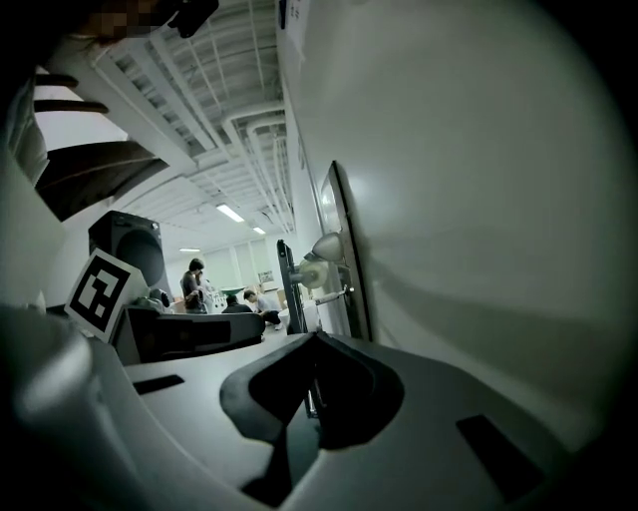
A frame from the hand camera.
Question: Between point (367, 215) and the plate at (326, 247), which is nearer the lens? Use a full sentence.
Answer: In the depth comparison of the plate at (326, 247) and point (367, 215), the closer one is the plate at (326, 247).

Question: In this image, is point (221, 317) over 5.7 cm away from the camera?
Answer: yep

